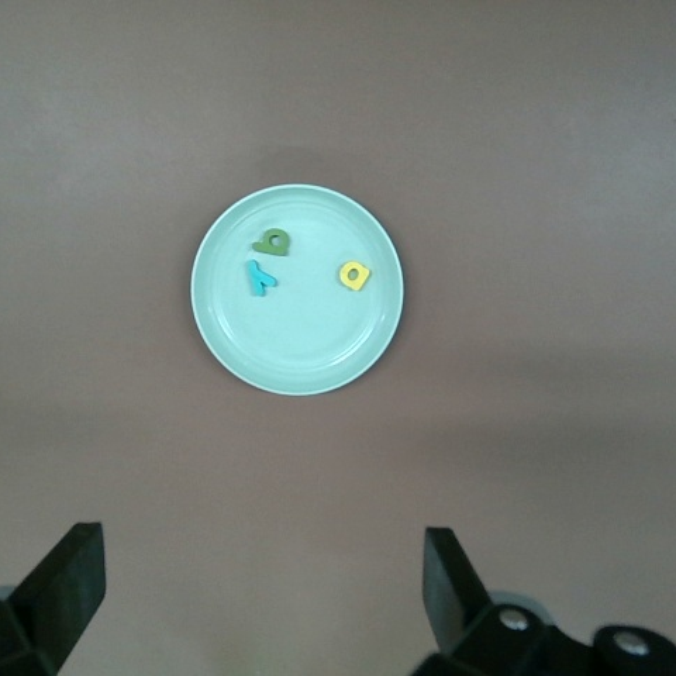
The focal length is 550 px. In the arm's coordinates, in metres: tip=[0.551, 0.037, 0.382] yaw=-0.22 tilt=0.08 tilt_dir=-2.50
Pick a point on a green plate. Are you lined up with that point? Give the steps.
Green plate: at (302, 340)
Going straight down, the gripper lands at: (310, 333)
Error right in the picture ≈ -0.009 m
Error up in the picture ≈ -0.007 m
Picture right, in the arm's axes = (cos(yaw), sin(yaw)) = (cos(-0.22), sin(-0.22)) = (0.976, -0.218)
Picture up, in the arm's axes = (-sin(yaw), cos(yaw)) = (0.218, 0.976)
Move = error right · picture right + error up · picture up = -0.009 · (0.976, -0.218) + (-0.007) · (0.218, 0.976) = (-0.010, -0.005) m
Goal = tip + move = (0.551, 0.037) + (-0.010, -0.005) = (0.541, 0.032) m
Distance to move = √((-0.010)² + (-0.005)²) = 0.011 m
Lined up (within 0.02 m)? 0.011 < 0.02, so yes
